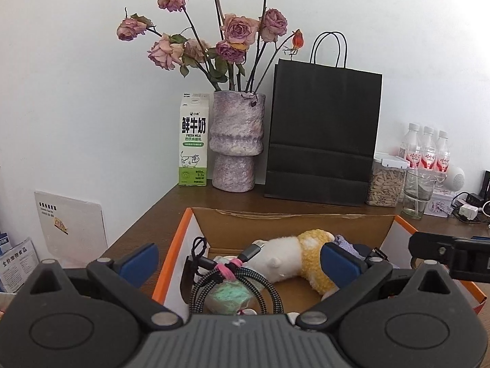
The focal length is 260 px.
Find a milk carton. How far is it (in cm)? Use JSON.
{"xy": [195, 105], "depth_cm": 59.4}
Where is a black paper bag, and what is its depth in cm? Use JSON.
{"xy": [326, 109], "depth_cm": 54.4}
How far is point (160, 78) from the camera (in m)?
0.68
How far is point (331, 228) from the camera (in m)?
0.35
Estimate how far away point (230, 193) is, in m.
0.62
